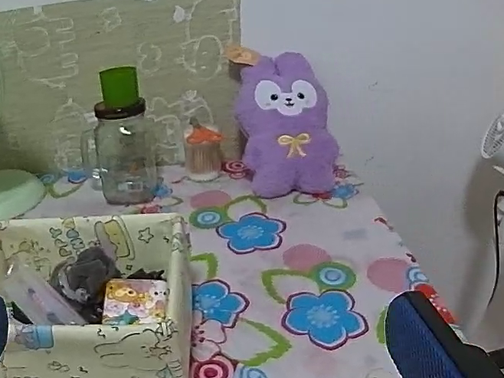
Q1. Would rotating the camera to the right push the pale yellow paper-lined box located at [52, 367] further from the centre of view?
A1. Yes.

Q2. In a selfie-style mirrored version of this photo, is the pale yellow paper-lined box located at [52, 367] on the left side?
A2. No.

